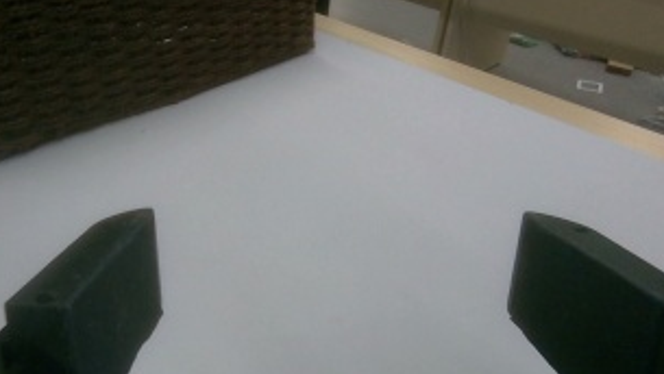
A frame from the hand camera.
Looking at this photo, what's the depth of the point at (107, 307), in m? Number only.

0.073

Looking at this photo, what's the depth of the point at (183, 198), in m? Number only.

0.306

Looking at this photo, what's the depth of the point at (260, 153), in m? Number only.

0.358

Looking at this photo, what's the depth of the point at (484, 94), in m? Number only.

0.470

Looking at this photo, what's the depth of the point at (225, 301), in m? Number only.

0.243

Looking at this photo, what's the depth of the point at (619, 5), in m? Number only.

1.414

